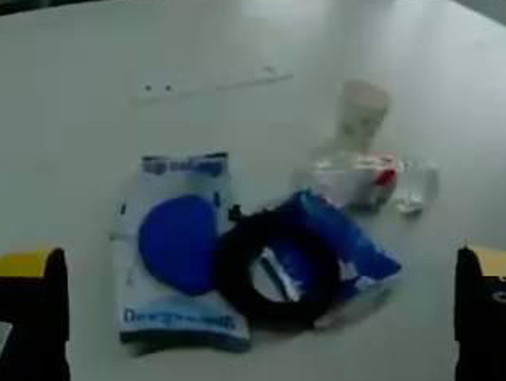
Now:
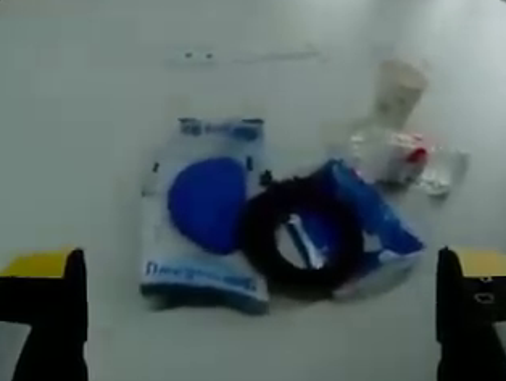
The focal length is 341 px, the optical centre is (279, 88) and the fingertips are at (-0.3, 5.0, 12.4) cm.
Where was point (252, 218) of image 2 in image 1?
[224, 256]
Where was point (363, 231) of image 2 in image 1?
[338, 259]
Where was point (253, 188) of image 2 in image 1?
[223, 224]
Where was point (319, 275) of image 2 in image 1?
[298, 307]
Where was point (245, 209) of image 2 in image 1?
[217, 246]
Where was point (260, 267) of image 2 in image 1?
[237, 305]
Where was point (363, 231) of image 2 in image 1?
[338, 259]
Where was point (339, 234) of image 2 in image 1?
[313, 265]
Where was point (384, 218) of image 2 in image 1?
[357, 244]
